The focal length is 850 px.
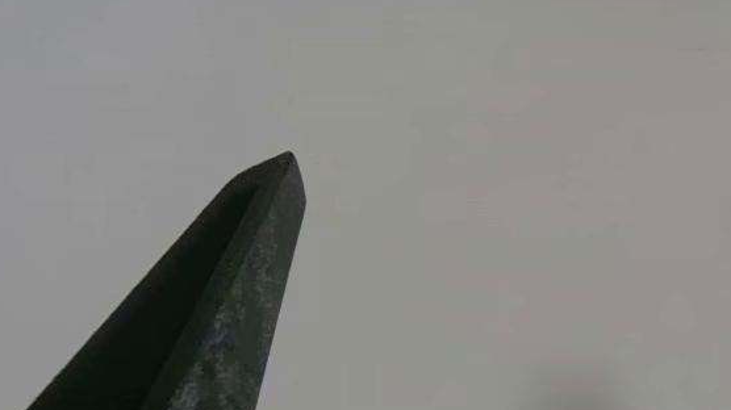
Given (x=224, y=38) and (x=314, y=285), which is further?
(x=224, y=38)

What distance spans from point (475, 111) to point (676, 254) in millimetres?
87

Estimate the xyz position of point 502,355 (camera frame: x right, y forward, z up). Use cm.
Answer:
(3.5, 21.1, -3.8)

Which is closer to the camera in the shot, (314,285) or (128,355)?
(128,355)

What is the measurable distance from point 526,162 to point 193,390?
19.0 centimetres

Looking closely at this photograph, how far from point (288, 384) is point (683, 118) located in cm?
15.5

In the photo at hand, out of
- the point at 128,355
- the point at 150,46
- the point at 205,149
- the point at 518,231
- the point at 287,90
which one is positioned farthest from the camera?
the point at 150,46

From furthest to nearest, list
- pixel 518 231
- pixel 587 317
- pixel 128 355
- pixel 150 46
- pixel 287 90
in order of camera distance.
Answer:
pixel 150 46 → pixel 287 90 → pixel 518 231 → pixel 587 317 → pixel 128 355

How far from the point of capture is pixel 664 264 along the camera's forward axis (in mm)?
226

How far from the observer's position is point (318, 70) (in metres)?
0.305

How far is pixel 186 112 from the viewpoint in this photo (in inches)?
11.58

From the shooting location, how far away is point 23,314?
237 mm

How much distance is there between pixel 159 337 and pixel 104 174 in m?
0.193

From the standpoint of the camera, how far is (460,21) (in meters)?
0.322

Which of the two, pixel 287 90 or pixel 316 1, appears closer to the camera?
pixel 287 90

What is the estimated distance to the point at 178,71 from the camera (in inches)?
12.24

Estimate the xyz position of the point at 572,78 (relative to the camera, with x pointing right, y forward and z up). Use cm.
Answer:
(7.3, 29.2, 4.5)

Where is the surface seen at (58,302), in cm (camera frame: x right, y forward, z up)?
(-7.6, 23.9, -2.5)

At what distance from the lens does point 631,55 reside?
299mm

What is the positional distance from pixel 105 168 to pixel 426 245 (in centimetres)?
10.2

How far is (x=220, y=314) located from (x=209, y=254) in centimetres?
1.1

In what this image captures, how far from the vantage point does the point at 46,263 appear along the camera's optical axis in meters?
0.250

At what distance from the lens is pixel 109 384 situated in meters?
0.086
